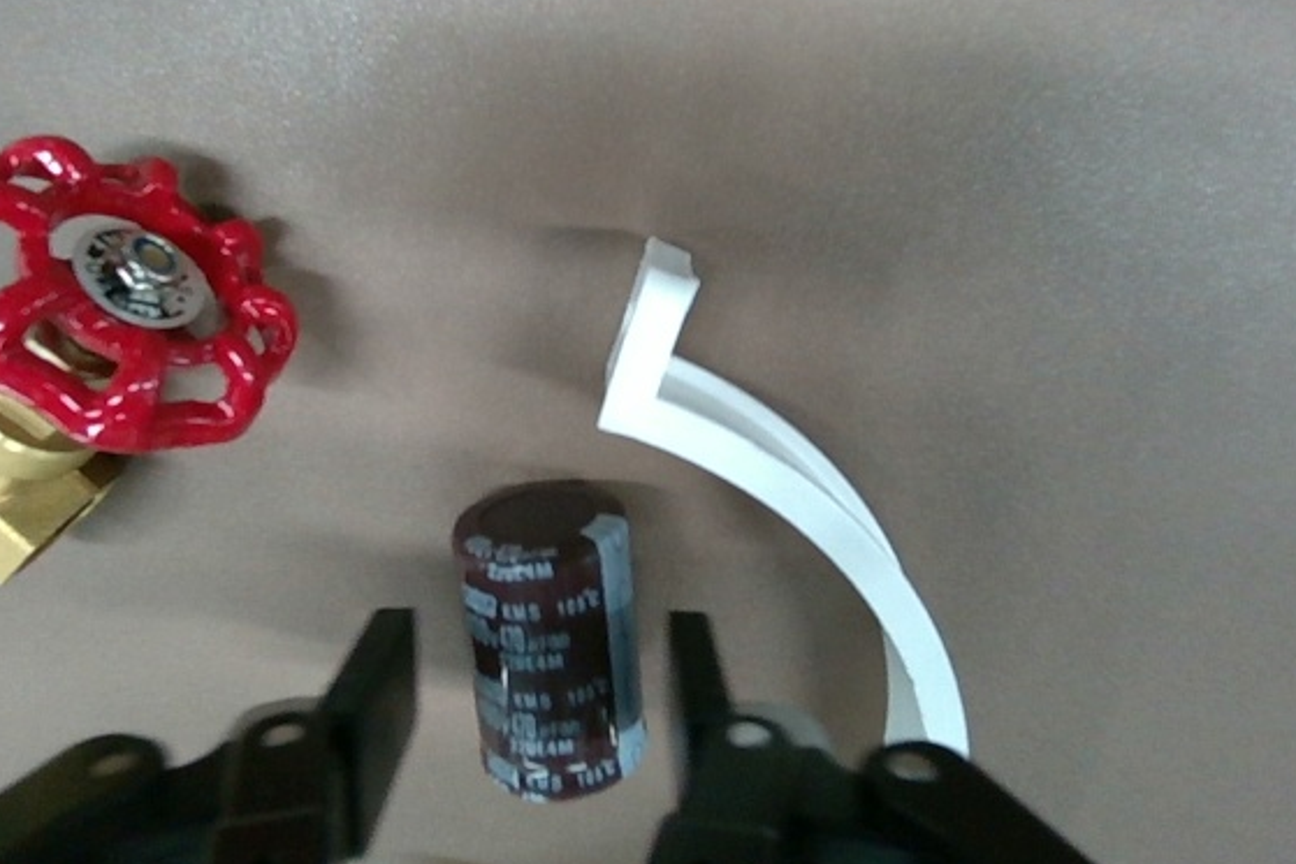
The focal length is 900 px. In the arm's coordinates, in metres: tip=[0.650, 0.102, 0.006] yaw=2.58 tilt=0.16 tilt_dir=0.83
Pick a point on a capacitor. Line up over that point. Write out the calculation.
Capacitor: pixel (543, 547)
Where the gripper would land: (537, 689)
Offset right in the picture: about 0.004 m
Offset up in the picture: about 0.035 m
Picture right, in the arm's axes = (cos(yaw), sin(yaw)) = (cos(2.58), sin(2.58)) = (-0.846, 0.533)
Picture up, in the arm's axes = (-sin(yaw), cos(yaw)) = (-0.533, -0.846)
Move = offset right * picture right + offset up * picture up = 0.004 * (-0.846, 0.533) + 0.035 * (-0.533, -0.846) = (-0.022, -0.027) m
Goal = tip + move = (0.650, 0.102) + (-0.022, -0.027) = (0.628, 0.075) m
Length of the move = sqrt((-0.022)^2 + (-0.027)^2) = 0.035 m
Lined up already (within 0.02 m)? 0.035 >= 0.02, so no
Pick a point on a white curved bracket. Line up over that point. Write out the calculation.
White curved bracket: pixel (666, 404)
Where the gripper would land: (537, 689)
Offset right in the picture: about 0.023 m
Offset up in the picture: about 0.059 m
Picture right, in the arm's axes = (cos(yaw), sin(yaw)) = (cos(2.58), sin(2.58)) = (-0.846, 0.533)
Picture up, in the arm's axes = (-sin(yaw), cos(yaw)) = (-0.533, -0.846)
Move = offset right * picture right + offset up * picture up = 0.023 * (-0.846, 0.533) + 0.059 * (-0.533, -0.846) = (-0.051, -0.038) m
Goal = tip + move = (0.650, 0.102) + (-0.051, -0.038) = (0.599, 0.064) m
Length of the move = sqrt((-0.051)^2 + (-0.038)^2) = 0.064 m
Lined up already (within 0.02 m)? 0.064 >= 0.02, so no
